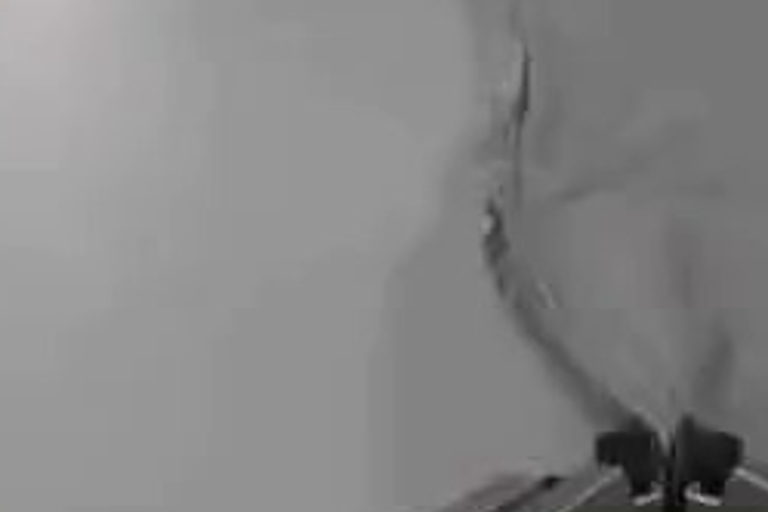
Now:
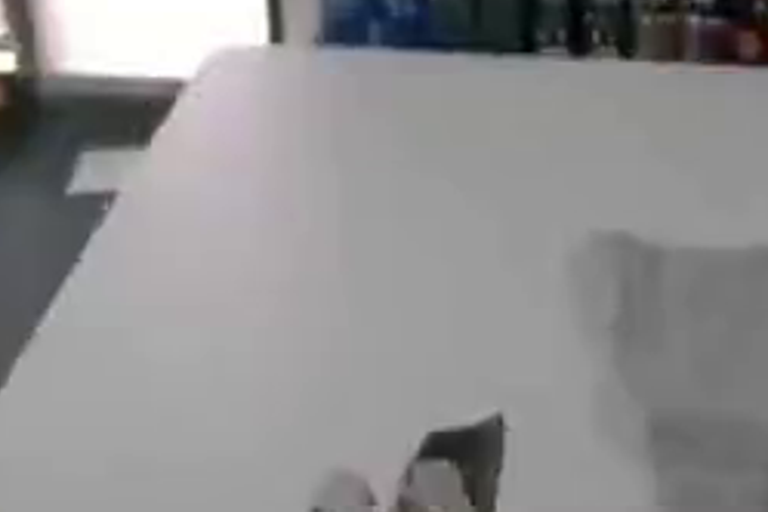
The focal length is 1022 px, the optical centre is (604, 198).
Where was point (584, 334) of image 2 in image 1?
[313, 164]
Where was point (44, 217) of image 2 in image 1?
out of view
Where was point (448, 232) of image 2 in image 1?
[168, 35]
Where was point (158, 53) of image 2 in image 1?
out of view
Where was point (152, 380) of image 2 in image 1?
out of view
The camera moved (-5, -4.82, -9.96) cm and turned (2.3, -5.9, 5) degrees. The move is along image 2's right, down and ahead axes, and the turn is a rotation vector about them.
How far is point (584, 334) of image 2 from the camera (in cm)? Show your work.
Match in image 1: (313, 164)
Lens distortion: small
With the camera's turn undone = (313, 164) rotated by (-2.3, 5.9, -5) degrees = (424, 226)
Disparity in x = 424 - 584 = -160 px
Pixels from centre = 424 - 604 = -180 px
Depth = (focal length * move right - pixels from centre * move ahead) / disparity = (1022 * (-5) - (-180) * (-9.96)) / (-160) = (-5110 - 1792.8) / (-160) = -6902.8 / (-160) = 43.1 cm
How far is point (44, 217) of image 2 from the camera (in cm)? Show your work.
Match in image 1: out of view, so can't triangulate
Depth: about 178.1 cm
